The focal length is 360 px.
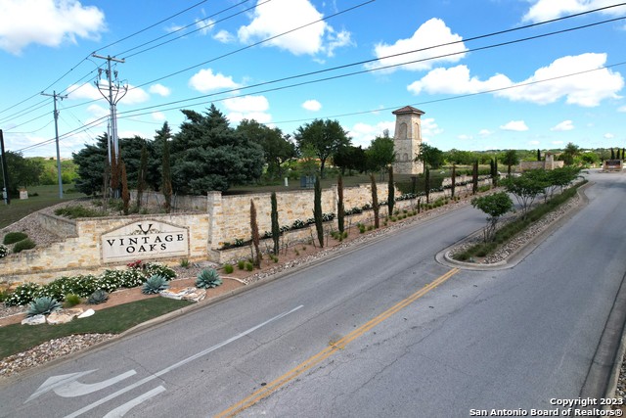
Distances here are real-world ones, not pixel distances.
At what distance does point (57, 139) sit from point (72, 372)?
3762 centimetres

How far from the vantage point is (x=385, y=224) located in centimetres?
2512

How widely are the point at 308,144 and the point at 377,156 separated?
912cm

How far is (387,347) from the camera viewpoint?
29.1 ft

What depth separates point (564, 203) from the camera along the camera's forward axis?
27.8 meters

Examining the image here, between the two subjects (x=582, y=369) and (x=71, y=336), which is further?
(x=71, y=336)

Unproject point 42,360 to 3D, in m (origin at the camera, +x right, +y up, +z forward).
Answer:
(-6.93, -3.89, 9.19)

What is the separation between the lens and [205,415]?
22.0 feet

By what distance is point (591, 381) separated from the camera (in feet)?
23.9

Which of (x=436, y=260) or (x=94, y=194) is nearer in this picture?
(x=436, y=260)

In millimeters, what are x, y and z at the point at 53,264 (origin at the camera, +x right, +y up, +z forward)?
(-12807, -2750, 17672)

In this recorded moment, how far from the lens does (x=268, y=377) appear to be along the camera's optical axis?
25.7ft

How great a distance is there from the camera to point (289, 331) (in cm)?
1000

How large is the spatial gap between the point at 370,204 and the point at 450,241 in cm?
1125

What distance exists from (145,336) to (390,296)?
7781 mm

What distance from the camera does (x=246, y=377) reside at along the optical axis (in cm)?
789

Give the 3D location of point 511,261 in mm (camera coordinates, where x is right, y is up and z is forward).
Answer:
(8425, -2247, 15242)

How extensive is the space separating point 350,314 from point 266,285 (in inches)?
195

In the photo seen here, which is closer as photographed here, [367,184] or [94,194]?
[367,184]

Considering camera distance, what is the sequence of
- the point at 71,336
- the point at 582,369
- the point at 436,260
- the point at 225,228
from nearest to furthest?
1. the point at 582,369
2. the point at 71,336
3. the point at 436,260
4. the point at 225,228

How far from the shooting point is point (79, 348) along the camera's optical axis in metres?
9.75

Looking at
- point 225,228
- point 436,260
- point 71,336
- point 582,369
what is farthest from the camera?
point 225,228

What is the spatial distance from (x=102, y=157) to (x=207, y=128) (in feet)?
45.2
